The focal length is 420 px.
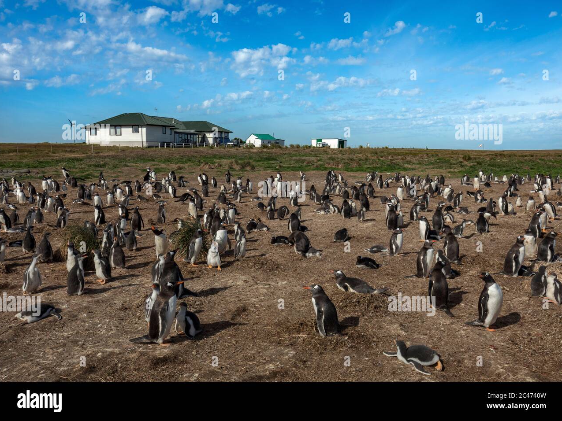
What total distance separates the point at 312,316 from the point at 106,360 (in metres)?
3.69

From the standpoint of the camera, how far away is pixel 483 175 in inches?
1229

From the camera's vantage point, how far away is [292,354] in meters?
6.64

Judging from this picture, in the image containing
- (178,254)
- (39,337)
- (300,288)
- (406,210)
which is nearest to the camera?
(39,337)

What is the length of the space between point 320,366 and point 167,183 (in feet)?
68.6

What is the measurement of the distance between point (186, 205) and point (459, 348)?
1613 centimetres

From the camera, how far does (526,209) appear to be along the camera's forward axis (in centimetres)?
1903

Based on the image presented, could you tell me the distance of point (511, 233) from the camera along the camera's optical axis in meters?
14.7

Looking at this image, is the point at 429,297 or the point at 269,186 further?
the point at 269,186

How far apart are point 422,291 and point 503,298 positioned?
1.64 m

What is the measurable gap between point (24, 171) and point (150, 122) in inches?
1586

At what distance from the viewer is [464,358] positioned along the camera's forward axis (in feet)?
21.2

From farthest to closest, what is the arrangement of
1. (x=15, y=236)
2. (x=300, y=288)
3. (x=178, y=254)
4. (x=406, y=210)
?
(x=406, y=210) > (x=15, y=236) > (x=178, y=254) > (x=300, y=288)

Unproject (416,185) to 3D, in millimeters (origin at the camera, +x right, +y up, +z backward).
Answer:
(9105, 1670, -28127)

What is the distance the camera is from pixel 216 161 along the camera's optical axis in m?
42.4

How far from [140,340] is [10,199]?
19584 mm

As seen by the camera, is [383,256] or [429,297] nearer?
[429,297]

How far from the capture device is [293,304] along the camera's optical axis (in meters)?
8.84

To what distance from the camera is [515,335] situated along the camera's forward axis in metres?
7.27

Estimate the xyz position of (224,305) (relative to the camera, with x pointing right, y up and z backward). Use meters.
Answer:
(-1.20, -2.00, -8.85)

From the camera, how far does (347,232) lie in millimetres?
14575

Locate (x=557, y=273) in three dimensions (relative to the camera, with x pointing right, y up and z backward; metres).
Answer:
(6.12, -1.40, -9.26)
